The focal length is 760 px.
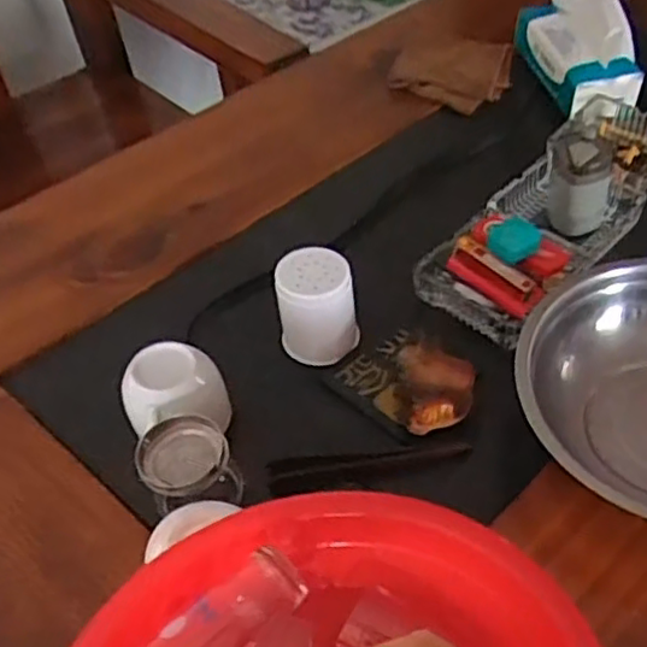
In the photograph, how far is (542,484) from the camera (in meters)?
0.548

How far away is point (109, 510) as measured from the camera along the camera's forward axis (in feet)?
1.939

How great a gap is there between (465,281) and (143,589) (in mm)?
381

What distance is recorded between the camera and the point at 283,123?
33.82 inches

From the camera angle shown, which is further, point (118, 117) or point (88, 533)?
point (118, 117)

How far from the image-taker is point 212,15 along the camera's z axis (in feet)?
4.121

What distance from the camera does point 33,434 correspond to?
0.648 metres

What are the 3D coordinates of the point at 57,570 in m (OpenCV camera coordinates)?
(-0.187, 0.179, 0.560)

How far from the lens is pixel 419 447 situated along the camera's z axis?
23.56 inches

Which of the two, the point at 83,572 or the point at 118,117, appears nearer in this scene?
the point at 83,572

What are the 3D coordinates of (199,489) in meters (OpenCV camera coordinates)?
(-0.085, 0.119, 0.544)

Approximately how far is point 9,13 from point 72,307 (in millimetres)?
1107

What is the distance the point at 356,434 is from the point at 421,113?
1.511 feet

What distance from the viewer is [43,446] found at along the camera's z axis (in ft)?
2.095

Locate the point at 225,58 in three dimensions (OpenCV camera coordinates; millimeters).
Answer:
(-130, -373, 1206)

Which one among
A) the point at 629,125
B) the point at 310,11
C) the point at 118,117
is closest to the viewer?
the point at 629,125

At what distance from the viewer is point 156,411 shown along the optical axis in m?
0.584

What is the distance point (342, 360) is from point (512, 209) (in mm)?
263

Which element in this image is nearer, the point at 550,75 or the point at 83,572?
the point at 83,572

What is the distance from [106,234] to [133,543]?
1.109ft

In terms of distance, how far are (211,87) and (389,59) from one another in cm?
52.2

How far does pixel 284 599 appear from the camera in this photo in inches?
18.19

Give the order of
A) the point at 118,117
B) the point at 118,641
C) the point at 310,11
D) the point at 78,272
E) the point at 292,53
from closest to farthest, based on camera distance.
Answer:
the point at 118,641 < the point at 78,272 < the point at 292,53 < the point at 310,11 < the point at 118,117
